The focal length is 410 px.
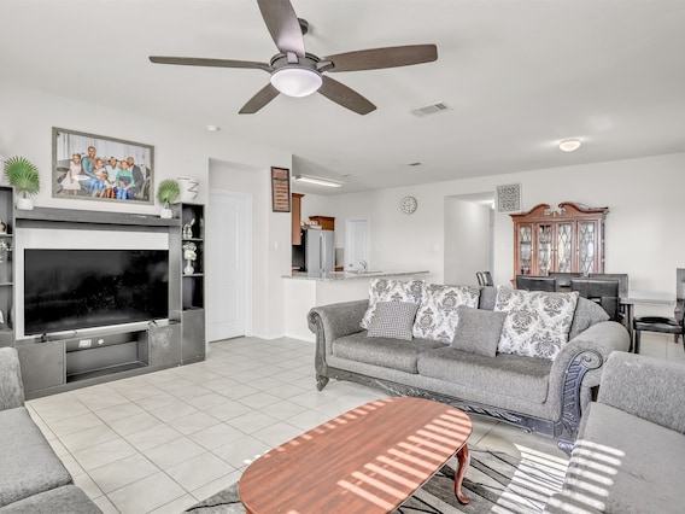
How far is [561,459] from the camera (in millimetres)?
2439

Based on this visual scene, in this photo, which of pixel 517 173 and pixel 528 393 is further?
pixel 517 173

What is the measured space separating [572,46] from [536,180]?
4481mm

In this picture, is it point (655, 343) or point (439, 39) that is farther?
point (655, 343)

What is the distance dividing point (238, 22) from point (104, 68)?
1363mm

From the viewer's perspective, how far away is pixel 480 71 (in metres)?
3.28

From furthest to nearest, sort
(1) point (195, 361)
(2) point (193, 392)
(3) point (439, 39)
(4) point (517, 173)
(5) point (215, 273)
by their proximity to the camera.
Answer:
(4) point (517, 173) → (5) point (215, 273) → (1) point (195, 361) → (2) point (193, 392) → (3) point (439, 39)

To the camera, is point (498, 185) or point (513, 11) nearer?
point (513, 11)

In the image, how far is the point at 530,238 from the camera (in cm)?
683

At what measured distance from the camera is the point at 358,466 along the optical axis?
1595mm

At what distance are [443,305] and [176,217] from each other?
2.91 m

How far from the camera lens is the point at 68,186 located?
3.72 metres

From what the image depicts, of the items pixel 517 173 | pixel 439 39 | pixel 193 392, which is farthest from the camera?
pixel 517 173

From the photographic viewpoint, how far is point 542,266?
6735 millimetres

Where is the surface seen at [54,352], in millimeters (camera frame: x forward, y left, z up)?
(3377, 2443, -813)

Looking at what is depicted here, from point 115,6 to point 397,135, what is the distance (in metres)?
3.35

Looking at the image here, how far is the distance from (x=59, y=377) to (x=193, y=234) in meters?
1.90

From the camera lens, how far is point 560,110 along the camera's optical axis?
416 cm

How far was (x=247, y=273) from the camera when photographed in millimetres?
5674

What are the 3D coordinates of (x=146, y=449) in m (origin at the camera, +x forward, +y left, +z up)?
(2.49, 1.22, -1.19)

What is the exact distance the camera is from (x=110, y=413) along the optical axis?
119 inches

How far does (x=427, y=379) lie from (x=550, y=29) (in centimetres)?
247

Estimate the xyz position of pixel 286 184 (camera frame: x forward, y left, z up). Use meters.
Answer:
(5.71, 0.79, 1.03)
